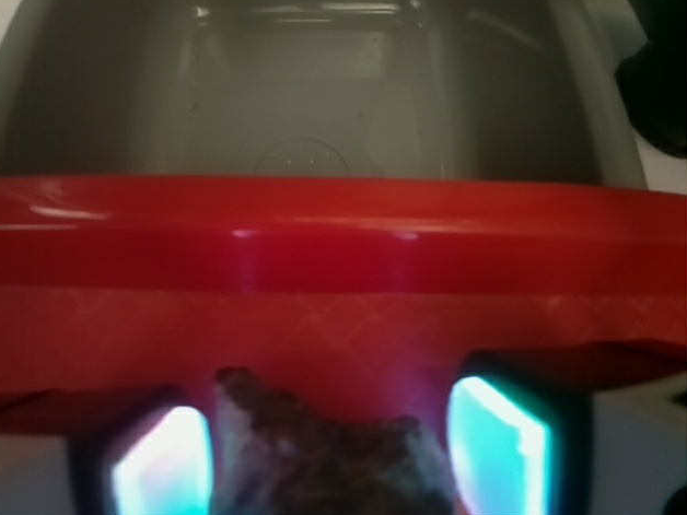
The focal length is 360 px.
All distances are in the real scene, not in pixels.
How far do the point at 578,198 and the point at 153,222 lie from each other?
6.7cm

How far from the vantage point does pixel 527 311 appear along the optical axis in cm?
6.6

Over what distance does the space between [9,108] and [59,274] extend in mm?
68

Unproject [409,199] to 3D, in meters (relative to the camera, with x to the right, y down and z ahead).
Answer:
(0.010, -0.009, 0.056)

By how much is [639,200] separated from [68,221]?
0.305ft

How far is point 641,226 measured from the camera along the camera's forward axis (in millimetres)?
59

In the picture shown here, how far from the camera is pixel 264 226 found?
0.053 m

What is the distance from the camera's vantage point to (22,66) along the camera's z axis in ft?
0.296

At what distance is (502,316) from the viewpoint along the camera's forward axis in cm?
6.5

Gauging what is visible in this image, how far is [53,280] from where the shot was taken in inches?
2.31

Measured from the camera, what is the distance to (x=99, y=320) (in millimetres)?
59

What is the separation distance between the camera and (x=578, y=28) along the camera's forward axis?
0.096 m

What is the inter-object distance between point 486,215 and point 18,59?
13.2cm

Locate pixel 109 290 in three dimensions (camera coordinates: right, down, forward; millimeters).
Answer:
(-41, 6, 60)

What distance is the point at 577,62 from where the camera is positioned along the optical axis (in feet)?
0.303

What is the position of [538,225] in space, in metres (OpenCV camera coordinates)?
(0.030, -0.005, 0.057)

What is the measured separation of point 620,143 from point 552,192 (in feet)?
0.148
